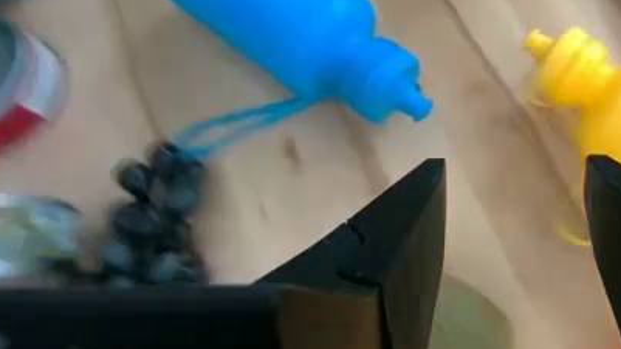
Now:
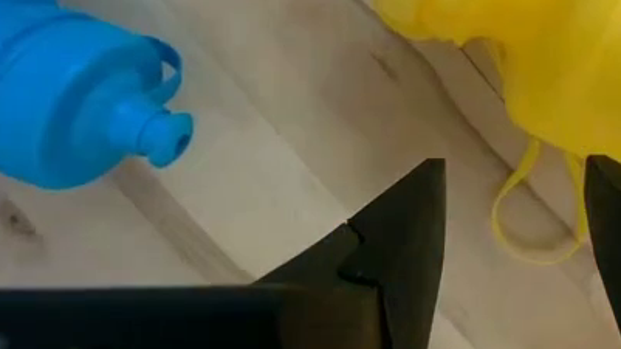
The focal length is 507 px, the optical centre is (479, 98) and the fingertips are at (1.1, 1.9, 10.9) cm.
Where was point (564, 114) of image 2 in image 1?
[608, 142]
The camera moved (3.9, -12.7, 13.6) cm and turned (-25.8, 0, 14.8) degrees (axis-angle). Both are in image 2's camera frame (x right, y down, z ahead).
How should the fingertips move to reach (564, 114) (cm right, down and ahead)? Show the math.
In image 1: (608, 142)
Lens distortion: small
Without the rotation = (608, 142) rotated by (25.8, 0, -14.8) degrees = (595, -131)
Disparity in y = -131 − 114 = -245 px
Pixels from centre = -131 − 98 = -229 px
Depth = (focal length × move down − pixels from centre × move ahead) ÷ disparity = (507 × (-12.7) − (-229) × 13.6) ÷ (-245) = (-6438.9 − (-3114.4)) ÷ (-245) = -3324.5 ÷ (-245) = 13.6 cm
Right of the camera = (x − centre x) × depth ÷ focal length = (564 − 479) × 13.6 ÷ 507 = 2.3 cm
Down from the camera = (y − centre y) × depth ÷ focal length = (114 − 98) × 13.6 ÷ 507 = 0.4 cm
From the fingertips = (right, down, depth) − fingertips = (2.3, 0.4, 13.6) − (1.1, 1.9, 10.9) = (1.2, -1.5, 2.7) cm
Between the fingers? no
